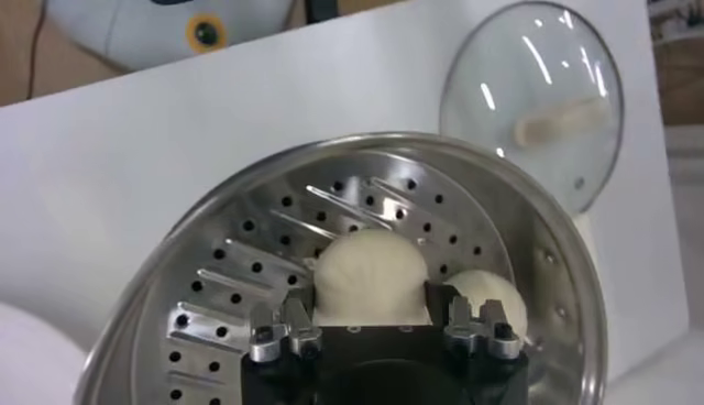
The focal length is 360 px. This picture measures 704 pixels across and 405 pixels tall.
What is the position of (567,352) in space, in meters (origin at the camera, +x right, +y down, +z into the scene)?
(0.148, 0.100, 0.251)

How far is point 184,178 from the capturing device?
1.137ft

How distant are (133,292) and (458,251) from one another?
214 mm

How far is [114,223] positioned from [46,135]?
3.61 inches

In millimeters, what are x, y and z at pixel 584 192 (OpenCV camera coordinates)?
(322, -24, 503)

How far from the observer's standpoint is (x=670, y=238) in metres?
0.57

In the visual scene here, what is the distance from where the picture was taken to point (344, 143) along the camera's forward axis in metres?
0.17

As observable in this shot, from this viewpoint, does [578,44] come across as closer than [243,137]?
No

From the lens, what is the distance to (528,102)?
0.46 metres

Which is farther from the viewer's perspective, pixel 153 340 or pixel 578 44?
pixel 578 44

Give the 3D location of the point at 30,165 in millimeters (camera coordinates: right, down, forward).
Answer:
(-279, -37, 308)

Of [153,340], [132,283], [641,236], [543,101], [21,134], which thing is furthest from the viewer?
[641,236]

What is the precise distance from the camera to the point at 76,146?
31.7cm

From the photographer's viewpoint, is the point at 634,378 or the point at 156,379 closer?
the point at 156,379

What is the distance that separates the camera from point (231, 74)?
35.1cm

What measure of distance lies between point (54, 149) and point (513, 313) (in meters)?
0.40

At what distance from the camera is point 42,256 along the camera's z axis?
31.8 centimetres

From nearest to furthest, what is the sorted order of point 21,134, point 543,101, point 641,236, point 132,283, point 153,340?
point 132,283 → point 153,340 → point 21,134 → point 543,101 → point 641,236

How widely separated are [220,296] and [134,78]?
0.23 meters

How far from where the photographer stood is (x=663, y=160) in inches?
21.54

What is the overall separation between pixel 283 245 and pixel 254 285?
31mm

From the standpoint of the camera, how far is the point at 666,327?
0.59 metres

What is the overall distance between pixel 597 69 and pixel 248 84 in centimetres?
45.2
